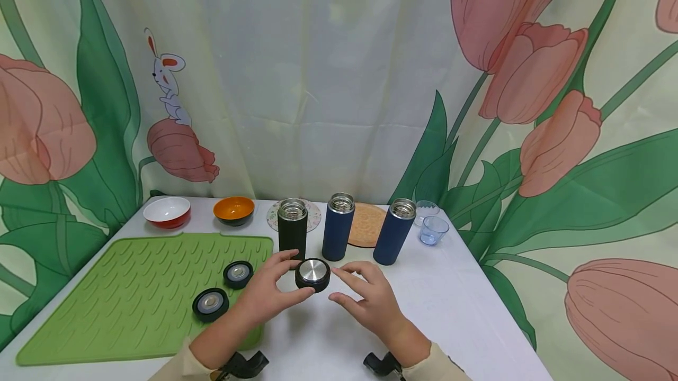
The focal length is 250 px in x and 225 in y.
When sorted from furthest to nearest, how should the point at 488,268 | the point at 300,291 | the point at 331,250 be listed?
the point at 488,268 > the point at 331,250 > the point at 300,291

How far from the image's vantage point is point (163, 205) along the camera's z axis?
699 mm

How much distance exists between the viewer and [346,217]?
600 millimetres

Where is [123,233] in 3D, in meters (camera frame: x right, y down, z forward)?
(-0.576, 0.130, 0.670)

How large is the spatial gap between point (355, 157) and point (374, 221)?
24.0cm

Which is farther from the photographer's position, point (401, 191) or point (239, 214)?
point (401, 191)

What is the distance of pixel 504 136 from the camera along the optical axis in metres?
0.75

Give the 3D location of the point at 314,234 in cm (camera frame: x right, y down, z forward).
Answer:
(-6.7, 15.3, 77.3)

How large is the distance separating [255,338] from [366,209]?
530 millimetres

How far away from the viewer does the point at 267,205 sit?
821mm

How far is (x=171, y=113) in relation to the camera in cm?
65.7

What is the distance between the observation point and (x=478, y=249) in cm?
83.5

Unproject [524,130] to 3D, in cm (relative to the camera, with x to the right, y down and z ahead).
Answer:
(53.6, -19.0, 70.4)

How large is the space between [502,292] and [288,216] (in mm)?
582

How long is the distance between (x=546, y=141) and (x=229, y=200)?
0.83m

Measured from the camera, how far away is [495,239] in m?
0.73

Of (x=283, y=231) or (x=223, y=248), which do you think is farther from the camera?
(x=223, y=248)

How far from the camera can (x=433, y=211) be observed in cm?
79.6

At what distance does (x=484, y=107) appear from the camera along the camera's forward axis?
732 millimetres

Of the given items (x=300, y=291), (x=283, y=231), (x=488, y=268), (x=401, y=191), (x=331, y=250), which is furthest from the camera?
(x=401, y=191)

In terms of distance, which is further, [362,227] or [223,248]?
[362,227]

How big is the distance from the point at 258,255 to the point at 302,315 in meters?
0.21

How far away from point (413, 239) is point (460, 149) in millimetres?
354
